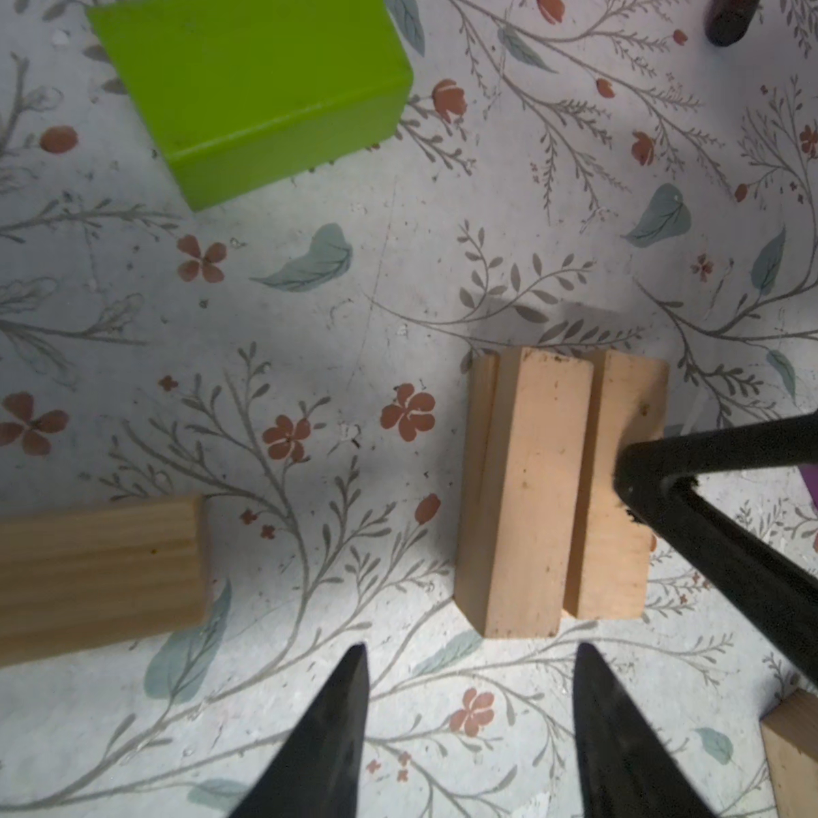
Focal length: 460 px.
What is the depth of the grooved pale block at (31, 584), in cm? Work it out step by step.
Real size ≈ 3.0 cm
Edges: (20, 516), (44, 658)
Size in pixels = √((44 − 20)² + (658 − 516)²) = 144 px
Distance from the camera = focal length × real size ÷ size in pixels = 460 × 3.0 ÷ 144 = 9.6 cm
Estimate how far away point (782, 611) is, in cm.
10.5
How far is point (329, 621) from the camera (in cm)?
13.7
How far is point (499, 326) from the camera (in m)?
0.155
